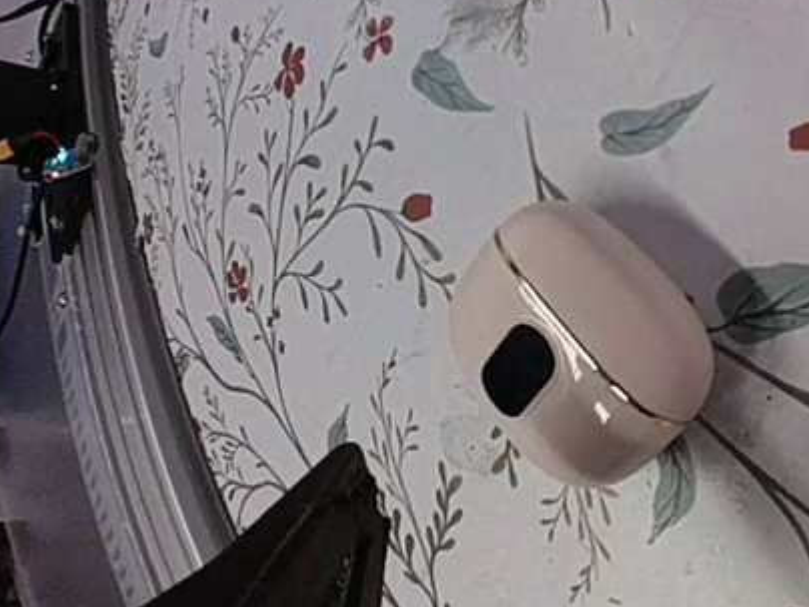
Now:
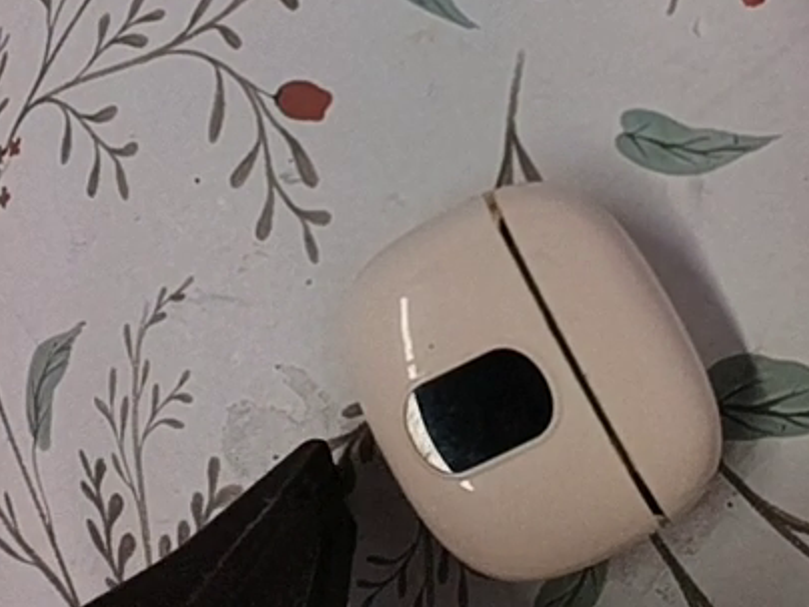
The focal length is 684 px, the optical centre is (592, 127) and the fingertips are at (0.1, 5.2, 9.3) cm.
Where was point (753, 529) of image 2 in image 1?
[797, 415]
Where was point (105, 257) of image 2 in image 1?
[346, 358]
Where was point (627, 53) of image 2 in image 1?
[589, 76]
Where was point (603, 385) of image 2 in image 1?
[582, 329]
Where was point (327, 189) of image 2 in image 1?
[448, 258]
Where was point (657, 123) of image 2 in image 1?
[624, 118]
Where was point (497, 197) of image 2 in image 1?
[499, 225]
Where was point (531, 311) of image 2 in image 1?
[525, 293]
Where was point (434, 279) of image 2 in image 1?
[477, 294]
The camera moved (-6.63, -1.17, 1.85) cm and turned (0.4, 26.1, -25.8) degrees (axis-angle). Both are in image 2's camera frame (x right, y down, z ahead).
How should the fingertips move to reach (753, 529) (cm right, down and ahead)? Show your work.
Same point in image 1: (797, 415)
Lens distortion: large, but it has little effect on this depth
Corrected for the turn = (797, 415) rotated by (-0.4, -26.1, 25.8) degrees = (340, 415)
Parallax in x = 340 - 753 = -413 px
Pixels from centre = 340 - 592 = -252 px
Depth = (focal length * move right - pixels from centre * move ahead) / parallax = (684 * (-6.63) - (-252) * 1.85) / (-413) = (-4534.92 - (-466.2)) / (-413) = -4068.72 / (-413) = 9.9 cm
Right of the camera ≈ 2.7 cm
Down from the camera ≈ 6.7 cm
From the fingertips = (right, down, depth) - fingertips = (2.7, 6.7, 9.9) - (0.1, 5.2, 9.3) = (2.6, 1.5, 0.6) cm
If I closed now, would that point be between the fingertips? maybe
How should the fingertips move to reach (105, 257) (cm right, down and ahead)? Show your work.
Same point in image 1: (346, 358)
Lens distortion: too large to triangulate
Estimated depth ≈ 10.5 cm
Right of the camera ≈ -9.2 cm
Down from the camera ≈ 2.5 cm
From the fingertips = (right, down, depth) - fingertips = (-9.2, 2.5, 10.5) - (0.1, 5.2, 9.3) = (-9.3, -2.7, 1.2) cm
If I closed now, would that point be between the fingertips? no
